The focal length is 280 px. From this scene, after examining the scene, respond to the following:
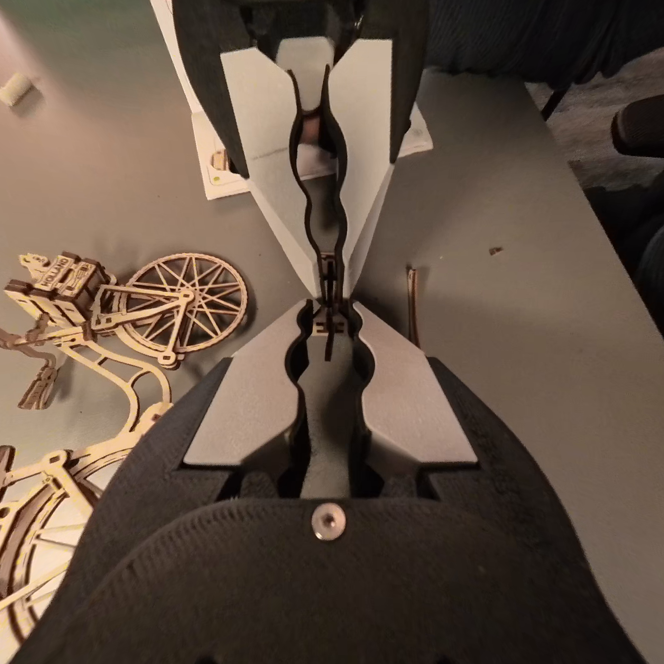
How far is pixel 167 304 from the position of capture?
0.497 ft

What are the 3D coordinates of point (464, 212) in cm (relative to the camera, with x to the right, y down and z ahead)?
(8.8, -7.9, 18.5)

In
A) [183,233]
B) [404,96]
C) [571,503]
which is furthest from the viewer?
[183,233]

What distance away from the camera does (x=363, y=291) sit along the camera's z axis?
6.69 inches

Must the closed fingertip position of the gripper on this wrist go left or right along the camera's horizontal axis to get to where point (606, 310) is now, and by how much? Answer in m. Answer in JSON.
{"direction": "right", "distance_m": 0.160}

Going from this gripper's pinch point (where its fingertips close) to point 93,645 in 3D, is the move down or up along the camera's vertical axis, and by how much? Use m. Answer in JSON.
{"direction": "down", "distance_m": 0.057}

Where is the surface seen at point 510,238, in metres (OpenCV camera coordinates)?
(0.114, -0.060, 0.178)

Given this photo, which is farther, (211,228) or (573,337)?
(211,228)

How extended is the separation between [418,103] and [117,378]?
27.4 cm

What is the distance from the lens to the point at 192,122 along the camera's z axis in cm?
21.4

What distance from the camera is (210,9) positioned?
97 mm

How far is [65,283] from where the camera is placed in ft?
0.430

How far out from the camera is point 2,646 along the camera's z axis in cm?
12.1

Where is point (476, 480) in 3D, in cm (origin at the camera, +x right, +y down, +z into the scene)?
(3.1, 3.2, 6.0)

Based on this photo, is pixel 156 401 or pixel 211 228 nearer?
pixel 156 401

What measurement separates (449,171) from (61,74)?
329 mm

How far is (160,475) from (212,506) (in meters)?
0.017

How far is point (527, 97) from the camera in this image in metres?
0.214

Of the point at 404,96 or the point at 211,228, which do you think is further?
the point at 211,228

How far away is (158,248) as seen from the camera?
7.17 inches

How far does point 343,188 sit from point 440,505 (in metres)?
0.115

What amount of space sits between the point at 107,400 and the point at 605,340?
280 mm

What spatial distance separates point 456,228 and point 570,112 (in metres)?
1.523

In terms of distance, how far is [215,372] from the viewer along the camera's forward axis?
89 millimetres

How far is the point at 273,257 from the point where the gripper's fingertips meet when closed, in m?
0.056

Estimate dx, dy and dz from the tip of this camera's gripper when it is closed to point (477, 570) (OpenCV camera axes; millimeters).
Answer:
(23, 53, -108)

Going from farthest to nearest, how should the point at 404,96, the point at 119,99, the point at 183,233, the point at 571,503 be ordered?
the point at 119,99 → the point at 183,233 → the point at 571,503 → the point at 404,96
